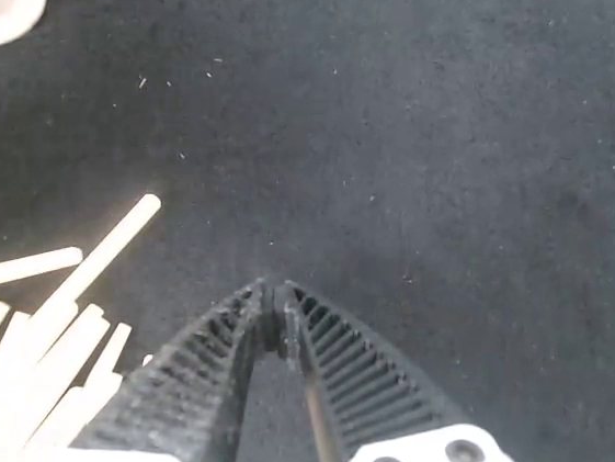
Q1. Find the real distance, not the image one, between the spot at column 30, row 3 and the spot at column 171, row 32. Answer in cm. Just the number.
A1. 5.0

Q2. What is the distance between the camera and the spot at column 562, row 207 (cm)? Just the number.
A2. 15.7

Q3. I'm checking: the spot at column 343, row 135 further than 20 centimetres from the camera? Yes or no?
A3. No

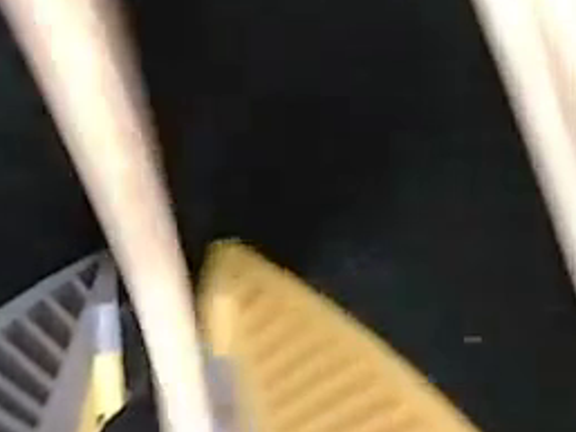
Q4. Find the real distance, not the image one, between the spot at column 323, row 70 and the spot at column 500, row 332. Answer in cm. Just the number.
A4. 4.1

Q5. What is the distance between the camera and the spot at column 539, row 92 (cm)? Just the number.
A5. 11.0

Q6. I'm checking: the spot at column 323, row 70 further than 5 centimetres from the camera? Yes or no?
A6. Yes

